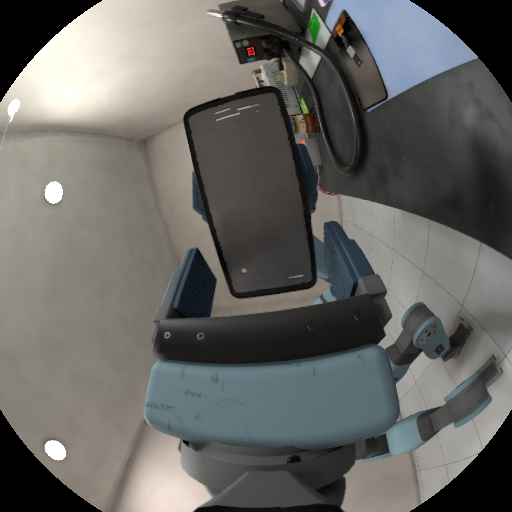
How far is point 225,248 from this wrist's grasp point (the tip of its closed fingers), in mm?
30

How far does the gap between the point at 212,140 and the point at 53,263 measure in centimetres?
181.4

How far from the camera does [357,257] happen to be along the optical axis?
0.082 meters

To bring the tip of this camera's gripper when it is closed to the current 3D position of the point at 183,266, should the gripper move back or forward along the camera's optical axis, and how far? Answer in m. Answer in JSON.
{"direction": "back", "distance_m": 0.019}

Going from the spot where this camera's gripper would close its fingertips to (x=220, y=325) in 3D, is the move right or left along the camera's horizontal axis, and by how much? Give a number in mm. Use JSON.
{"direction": "left", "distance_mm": 20}

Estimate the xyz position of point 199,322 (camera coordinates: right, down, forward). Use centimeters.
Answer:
(-2.4, 2.8, 7.0)

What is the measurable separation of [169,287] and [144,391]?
241.4cm

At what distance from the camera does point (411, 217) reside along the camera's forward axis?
0.863 m

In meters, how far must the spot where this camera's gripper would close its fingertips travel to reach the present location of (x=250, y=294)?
0.040

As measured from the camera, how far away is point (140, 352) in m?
1.608

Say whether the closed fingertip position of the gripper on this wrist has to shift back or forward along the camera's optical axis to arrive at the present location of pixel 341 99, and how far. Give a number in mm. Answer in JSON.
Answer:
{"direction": "forward", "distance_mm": 71}

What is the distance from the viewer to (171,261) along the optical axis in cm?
269.5

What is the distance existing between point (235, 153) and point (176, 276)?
0.091 metres

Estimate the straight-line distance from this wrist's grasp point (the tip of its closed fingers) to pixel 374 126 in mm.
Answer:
231

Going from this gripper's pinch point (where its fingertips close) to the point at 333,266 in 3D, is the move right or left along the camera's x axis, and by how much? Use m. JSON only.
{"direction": "right", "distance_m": 0.042}

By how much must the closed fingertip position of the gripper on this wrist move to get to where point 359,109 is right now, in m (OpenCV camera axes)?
(0.147, -0.215, 0.039)

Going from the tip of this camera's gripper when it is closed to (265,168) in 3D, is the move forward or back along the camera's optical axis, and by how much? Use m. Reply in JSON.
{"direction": "back", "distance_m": 0.019}

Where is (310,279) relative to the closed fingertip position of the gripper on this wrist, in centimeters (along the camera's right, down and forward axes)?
(3.9, 2.0, 1.0)

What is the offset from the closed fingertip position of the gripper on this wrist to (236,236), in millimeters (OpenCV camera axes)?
(-20, -13, 1)

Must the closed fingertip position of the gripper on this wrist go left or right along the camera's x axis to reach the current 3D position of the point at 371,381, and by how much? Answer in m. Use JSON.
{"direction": "right", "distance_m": 0.029}
